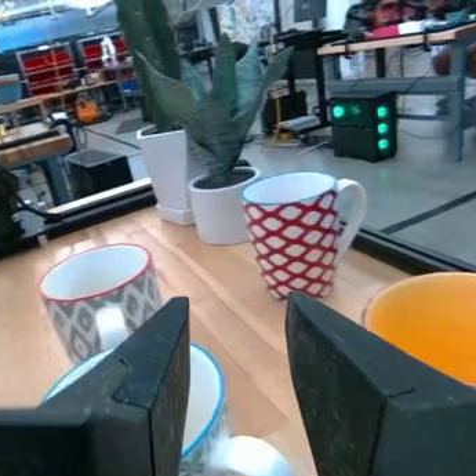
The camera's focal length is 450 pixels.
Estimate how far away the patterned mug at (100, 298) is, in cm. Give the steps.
Physical size: about 7.7 cm
Edge pixels: (51, 320), (155, 275)
Apparent size = sqrt((155 - 51)^2 + (320 - 275)^2) = 113 px
Depth = focal length * physical size / apparent size = 450 * 7.7 / 113 = 30.7 cm
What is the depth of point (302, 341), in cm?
9.2
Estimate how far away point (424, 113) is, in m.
3.522
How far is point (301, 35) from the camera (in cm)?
367.6
